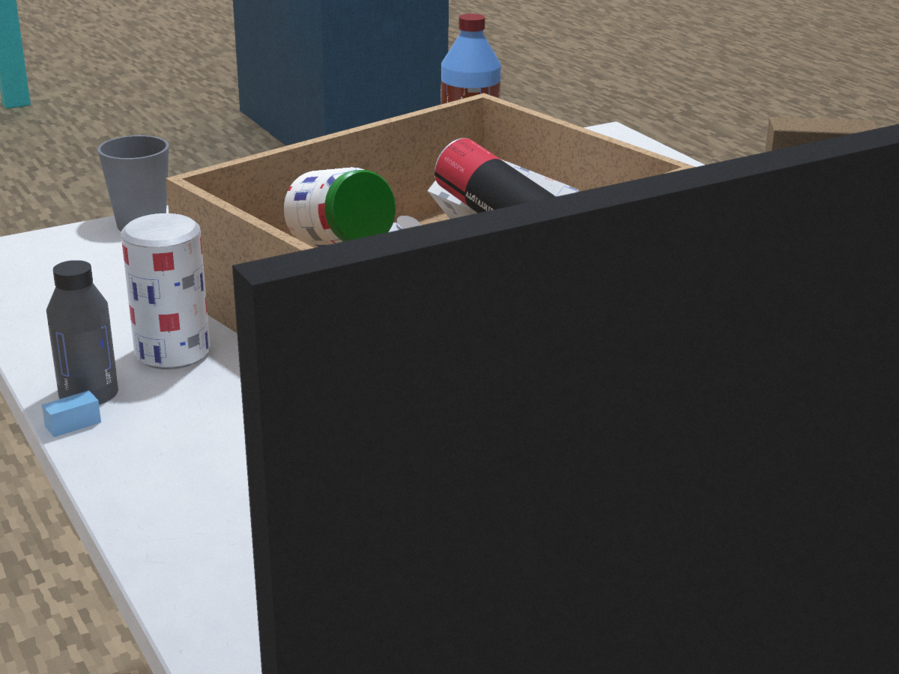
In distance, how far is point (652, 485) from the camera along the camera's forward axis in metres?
0.654

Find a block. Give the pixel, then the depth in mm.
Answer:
(71, 413), 1075 mm

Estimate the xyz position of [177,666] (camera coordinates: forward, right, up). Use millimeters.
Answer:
(840, -169, -205)

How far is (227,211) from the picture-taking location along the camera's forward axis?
1.179m

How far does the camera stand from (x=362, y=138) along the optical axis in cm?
137.5

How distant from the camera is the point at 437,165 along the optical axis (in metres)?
1.271

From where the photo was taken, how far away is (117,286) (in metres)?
1.318

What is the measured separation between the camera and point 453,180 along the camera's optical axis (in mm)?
1258

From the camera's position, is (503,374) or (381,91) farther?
(381,91)

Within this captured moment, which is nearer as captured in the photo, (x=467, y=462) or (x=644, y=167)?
(x=467, y=462)

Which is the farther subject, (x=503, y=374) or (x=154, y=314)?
(x=154, y=314)

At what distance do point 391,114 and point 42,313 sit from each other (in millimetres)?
2302

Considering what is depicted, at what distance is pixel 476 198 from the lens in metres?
1.239

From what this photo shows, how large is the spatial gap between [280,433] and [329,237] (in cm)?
69.9

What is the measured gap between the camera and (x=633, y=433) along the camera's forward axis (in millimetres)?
632

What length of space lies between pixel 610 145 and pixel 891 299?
2.251ft

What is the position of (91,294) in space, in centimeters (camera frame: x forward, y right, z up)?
(108.6, -28.8, 3.4)

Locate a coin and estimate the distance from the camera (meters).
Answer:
(407, 222), 1.360 meters

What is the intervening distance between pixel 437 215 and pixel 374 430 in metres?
0.940
